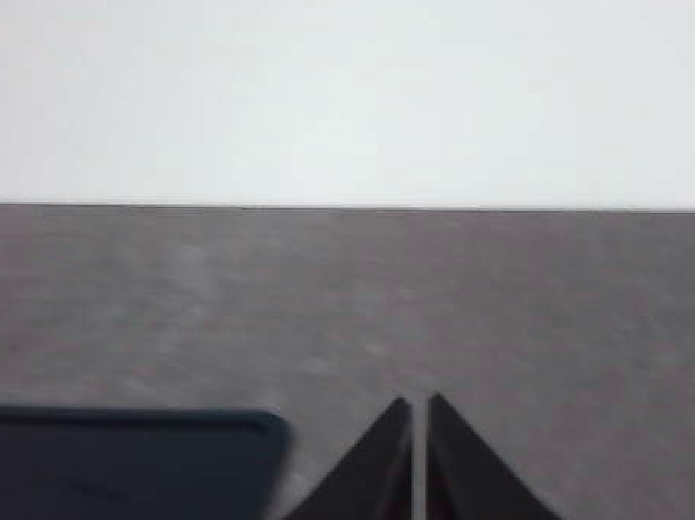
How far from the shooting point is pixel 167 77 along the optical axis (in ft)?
2.312

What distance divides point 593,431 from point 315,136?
0.418 meters

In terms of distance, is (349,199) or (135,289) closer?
(135,289)

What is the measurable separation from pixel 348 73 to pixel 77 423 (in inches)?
15.68

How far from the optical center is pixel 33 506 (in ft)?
1.279

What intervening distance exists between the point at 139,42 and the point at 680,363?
561mm

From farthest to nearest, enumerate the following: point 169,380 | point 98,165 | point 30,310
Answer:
1. point 98,165
2. point 30,310
3. point 169,380

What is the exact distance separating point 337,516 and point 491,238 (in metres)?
0.592

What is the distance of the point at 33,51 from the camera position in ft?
2.335

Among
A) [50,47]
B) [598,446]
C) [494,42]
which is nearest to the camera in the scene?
[598,446]

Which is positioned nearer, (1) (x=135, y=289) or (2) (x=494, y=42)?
(1) (x=135, y=289)

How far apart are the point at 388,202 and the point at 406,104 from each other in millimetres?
107

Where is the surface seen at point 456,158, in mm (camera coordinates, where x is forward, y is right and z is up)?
(700, 111, 104)

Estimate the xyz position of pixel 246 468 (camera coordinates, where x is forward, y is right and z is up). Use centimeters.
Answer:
(40.2, -5.6, -11.7)

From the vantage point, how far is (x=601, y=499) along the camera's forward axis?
0.365m

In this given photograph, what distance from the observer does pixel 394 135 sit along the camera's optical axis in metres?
0.698

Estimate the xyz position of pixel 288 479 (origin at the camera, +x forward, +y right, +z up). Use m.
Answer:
(0.396, -0.033, -0.123)

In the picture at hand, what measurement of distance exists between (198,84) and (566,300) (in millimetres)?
412

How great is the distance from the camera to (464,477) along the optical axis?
0.090 metres

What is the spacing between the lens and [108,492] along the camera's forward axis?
15.50 inches

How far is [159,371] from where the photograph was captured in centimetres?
49.8

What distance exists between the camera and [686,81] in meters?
0.633

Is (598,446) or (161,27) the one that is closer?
(598,446)
